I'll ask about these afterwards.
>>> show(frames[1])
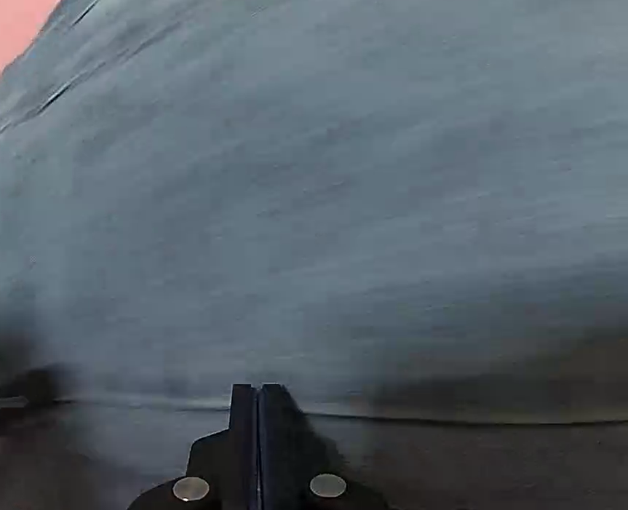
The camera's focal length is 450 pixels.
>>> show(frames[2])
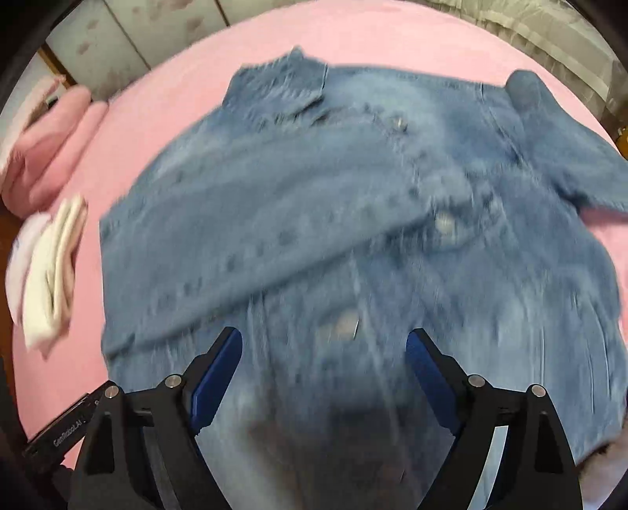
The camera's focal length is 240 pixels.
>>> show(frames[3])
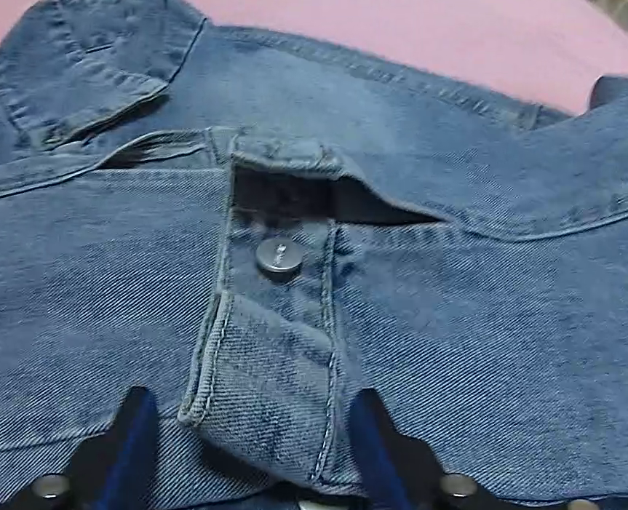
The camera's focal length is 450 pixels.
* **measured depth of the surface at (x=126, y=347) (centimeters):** 13.4
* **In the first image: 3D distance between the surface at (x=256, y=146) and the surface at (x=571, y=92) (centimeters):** 10.5
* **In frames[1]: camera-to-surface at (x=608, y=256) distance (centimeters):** 10.0
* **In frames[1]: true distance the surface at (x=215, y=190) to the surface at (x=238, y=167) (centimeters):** 1.2
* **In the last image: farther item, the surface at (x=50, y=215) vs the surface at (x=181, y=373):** surface at (x=50, y=215)
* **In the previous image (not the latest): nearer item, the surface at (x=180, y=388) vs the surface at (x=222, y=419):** surface at (x=180, y=388)
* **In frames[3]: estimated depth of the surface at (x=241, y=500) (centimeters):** 11.2
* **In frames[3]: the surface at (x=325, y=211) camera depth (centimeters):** 16.3
